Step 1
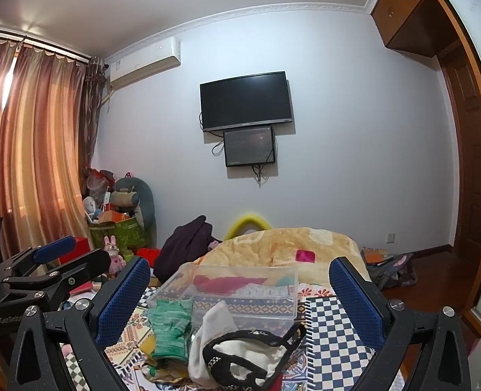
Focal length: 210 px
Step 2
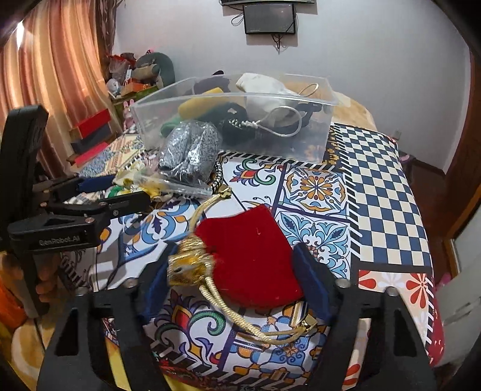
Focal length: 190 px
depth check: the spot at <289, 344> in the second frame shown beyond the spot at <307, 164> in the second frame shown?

nope

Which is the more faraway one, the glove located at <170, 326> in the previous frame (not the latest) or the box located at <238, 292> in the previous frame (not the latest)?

The more distant is the box.

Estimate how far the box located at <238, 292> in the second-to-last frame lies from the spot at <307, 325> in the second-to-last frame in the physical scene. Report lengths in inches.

I'd say 7.0 in.

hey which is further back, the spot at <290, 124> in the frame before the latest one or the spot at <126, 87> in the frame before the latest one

It's the spot at <126, 87> in the frame before the latest one.

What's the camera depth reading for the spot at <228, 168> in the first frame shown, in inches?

It's roughly 69.6 in from the lens.

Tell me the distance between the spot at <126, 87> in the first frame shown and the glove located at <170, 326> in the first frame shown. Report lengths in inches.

Just about 94.7 in.

